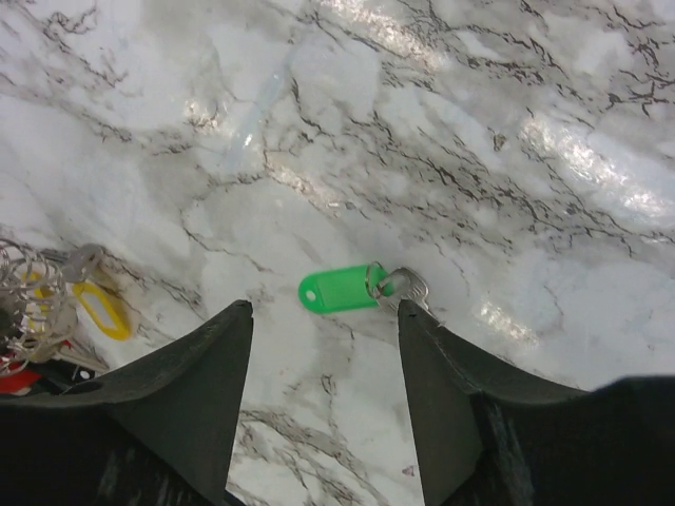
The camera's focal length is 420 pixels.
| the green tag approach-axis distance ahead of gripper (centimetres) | 4.2 |
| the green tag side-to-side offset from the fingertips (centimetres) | right 0.1 |
